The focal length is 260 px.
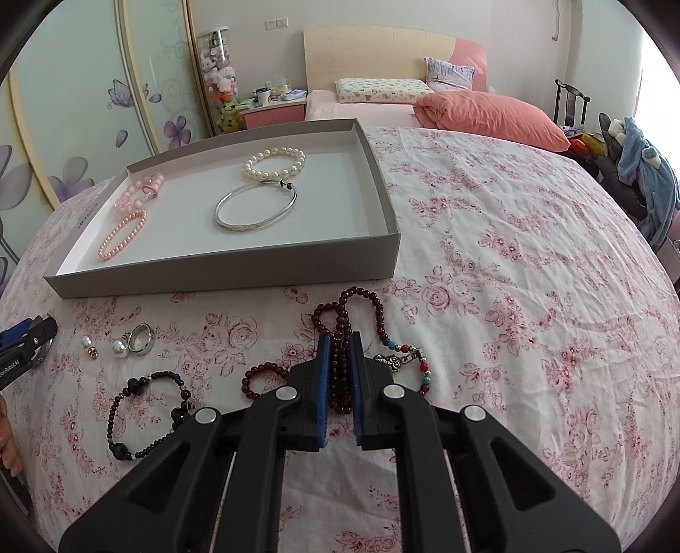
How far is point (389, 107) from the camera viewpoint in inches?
51.36

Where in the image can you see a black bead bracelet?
[147, 415]

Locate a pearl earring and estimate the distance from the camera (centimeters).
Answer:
[120,348], 11.8 centimeters

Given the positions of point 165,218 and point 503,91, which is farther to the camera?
point 503,91

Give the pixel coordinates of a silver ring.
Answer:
(141,338)

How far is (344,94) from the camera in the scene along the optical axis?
1.375 meters

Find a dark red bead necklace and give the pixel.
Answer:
(342, 320)

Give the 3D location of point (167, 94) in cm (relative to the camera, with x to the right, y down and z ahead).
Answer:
(-113.0, -119.0, 112.3)

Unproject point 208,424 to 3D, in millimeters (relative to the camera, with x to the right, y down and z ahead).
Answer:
(-35, 40, 56)

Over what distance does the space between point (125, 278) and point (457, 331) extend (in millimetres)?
214

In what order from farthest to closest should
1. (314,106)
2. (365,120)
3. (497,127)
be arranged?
(314,106) → (365,120) → (497,127)

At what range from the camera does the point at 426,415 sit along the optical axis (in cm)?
6.1

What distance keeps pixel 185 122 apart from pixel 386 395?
211.3cm

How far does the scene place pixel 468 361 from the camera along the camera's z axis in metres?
0.119

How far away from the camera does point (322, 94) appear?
1.550 metres

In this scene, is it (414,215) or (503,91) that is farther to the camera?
(503,91)

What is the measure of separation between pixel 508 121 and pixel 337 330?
1.185m

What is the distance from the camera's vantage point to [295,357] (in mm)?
127

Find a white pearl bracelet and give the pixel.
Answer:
(274, 164)

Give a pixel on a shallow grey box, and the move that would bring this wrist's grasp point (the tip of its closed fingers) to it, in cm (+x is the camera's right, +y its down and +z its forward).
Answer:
[221,272], offset (-6.8, -3.8, 0.9)

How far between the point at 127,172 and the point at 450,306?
0.418 metres

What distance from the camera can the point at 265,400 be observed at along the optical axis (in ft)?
0.223

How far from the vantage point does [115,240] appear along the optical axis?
199mm
